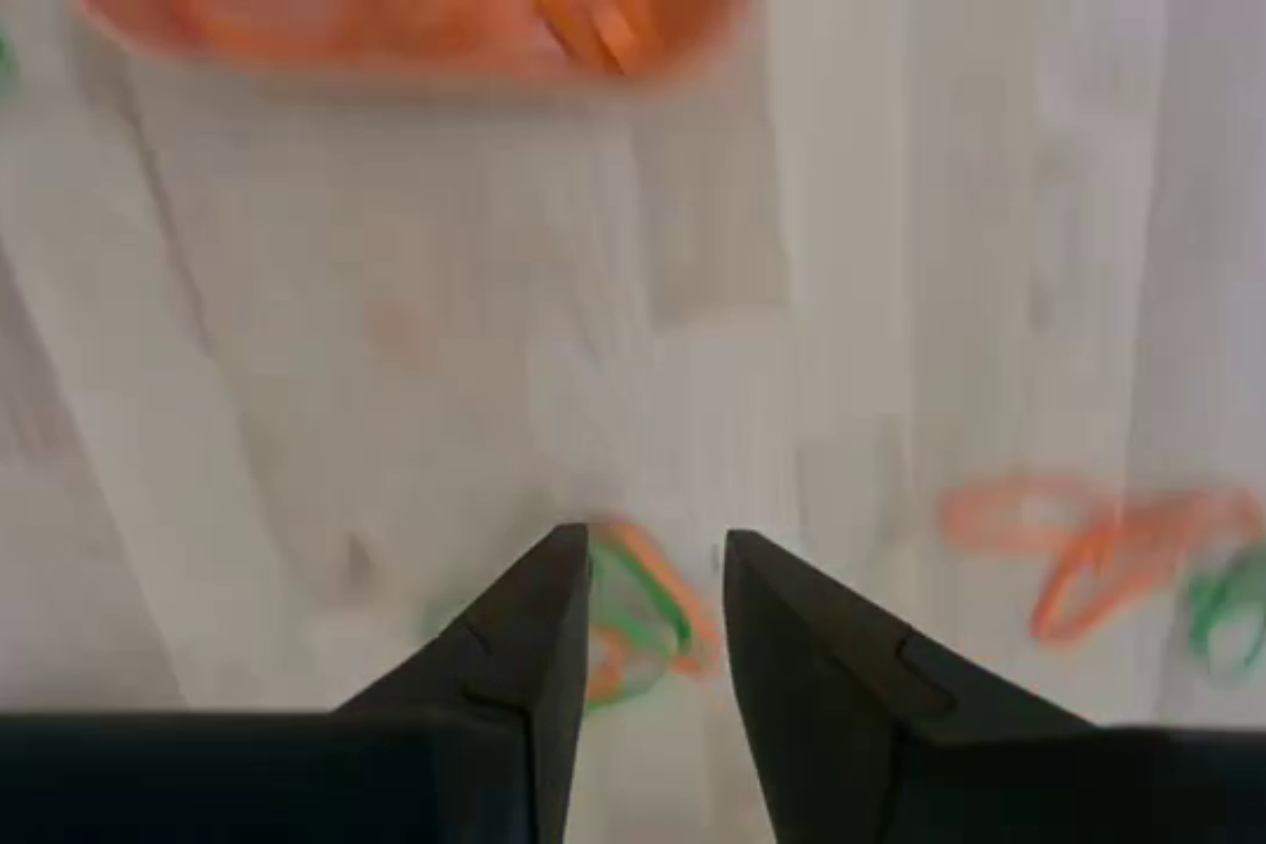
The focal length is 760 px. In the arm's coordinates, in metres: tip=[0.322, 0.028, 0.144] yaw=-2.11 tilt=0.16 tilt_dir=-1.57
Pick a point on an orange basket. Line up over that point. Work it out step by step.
Orange basket: at (538, 43)
Where the gripper would land: (562, 355)
Offset right in the picture ≈ -0.007 m
Offset up in the picture ≈ 0.094 m
Picture right, in the arm's axes = (cos(yaw), sin(yaw)) = (cos(-2.11), sin(-2.11)) = (-0.513, -0.858)
Picture up, in the arm's axes = (-sin(yaw), cos(yaw)) = (0.858, -0.513)
Move = offset right × picture right + offset up × picture up = -0.007 × (-0.513, -0.858) + 0.094 × (0.858, -0.513) = (0.084, -0.042) m
New position = tip + move = (0.322, 0.028) + (0.084, -0.042) = (0.406, -0.014) m
Distance to move = √(0.084² + (-0.042)²) = 0.094 m
Lined up before moving (within 0.02 m)? 0.094 ≥ 0.02, so no
